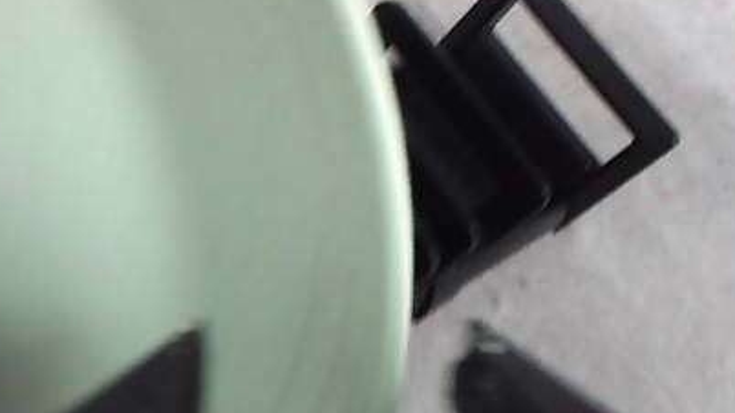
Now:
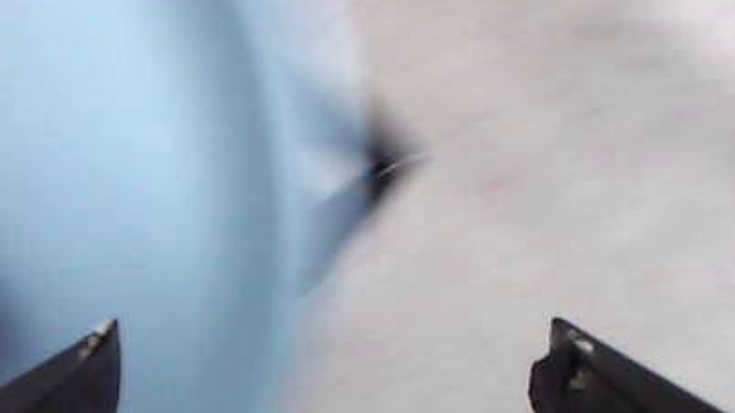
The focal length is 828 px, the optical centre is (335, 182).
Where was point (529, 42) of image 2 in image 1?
[672, 98]
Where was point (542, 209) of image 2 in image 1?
[690, 219]
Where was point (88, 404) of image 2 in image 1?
on the gripper
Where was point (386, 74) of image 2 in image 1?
[581, 96]
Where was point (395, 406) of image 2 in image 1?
[608, 326]
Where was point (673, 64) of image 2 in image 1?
out of view
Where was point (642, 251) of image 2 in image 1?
out of view
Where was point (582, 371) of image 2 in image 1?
on the gripper
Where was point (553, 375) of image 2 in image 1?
on the gripper
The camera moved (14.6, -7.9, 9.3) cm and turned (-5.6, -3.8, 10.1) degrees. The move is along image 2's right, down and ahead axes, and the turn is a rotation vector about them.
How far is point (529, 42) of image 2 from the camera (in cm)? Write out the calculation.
Match in image 1: (672, 98)
Lens distortion: small
With the camera's turn undone = (672, 98) rotated by (5.6, 3.8, -10.1) degrees = (716, -54)
Shift in x = 716 − 529 = 187 px
Pixels from centre = 716 − 335 = 381 px
Depth = (focal length × move right − pixels from centre × move ahead) / shift = (828 × 14.6 − 381 × 9.3) / 187 = (12088.8 − 3543.3) / 187 = 8545.5 / 187 = 45.7 cm
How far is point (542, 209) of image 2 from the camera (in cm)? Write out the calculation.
Match in image 1: (690, 219)
Lens distortion: small
With the camera's turn undone = (690, 219) rotated by (5.6, 3.8, -10.1) degrees = (752, 68)
Shift in x = 752 − 542 = 210 px
Pixels from centre = 752 − 335 = 417 px
Depth = (focal length × move right − pixels from centre × move ahead) / shift = (828 × 14.6 − 417 × 9.3) / 210 = (12088.8 − 3878.1) / 210 = 8210.7 / 210 = 39.1 cm
